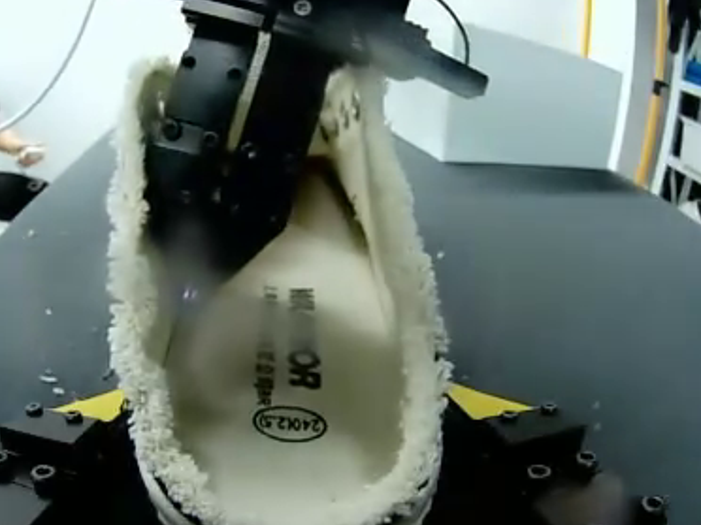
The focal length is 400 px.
Need the camera-distance difference: pixel (545, 100) minus pixel (27, 484). Report lengths in centimetres.

33.5cm

Any idea how far pixel (543, 281) is from pixel (547, 25)? Report lengths in centimetres.

187.8cm

Estimate how far from the lens pixel (547, 25) is. Report lengths in centimetres.

146.6cm

What distance separates pixel (247, 61) from the camera? Report lengths in centimetres.

10.0cm

Hey, which is nearer the camera, pixel (543, 281) or pixel (93, 394)?

pixel (93, 394)

Judging from the image, how far is pixel (247, 61) from pixel (545, 100)? Report lengths in centimetres.

39.9cm

If you measured straight from pixel (202, 102) to pixel (27, 484) with a ruler, what would you get? Report lengths in centimetres.

10.7cm

